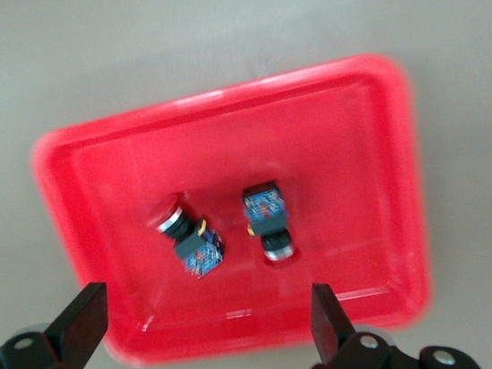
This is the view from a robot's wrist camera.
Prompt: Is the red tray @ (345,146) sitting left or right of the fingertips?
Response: That's right.

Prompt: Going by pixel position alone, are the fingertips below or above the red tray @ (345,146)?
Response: In the picture, the fingertips are below the red tray @ (345,146).

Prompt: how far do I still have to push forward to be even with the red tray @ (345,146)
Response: I'd say 6.6 inches.

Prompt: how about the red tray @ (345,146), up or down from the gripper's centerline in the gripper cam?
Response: Nudge it up.

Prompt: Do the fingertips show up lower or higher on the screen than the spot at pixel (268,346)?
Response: In the picture, the fingertips appear higher than the spot at pixel (268,346).

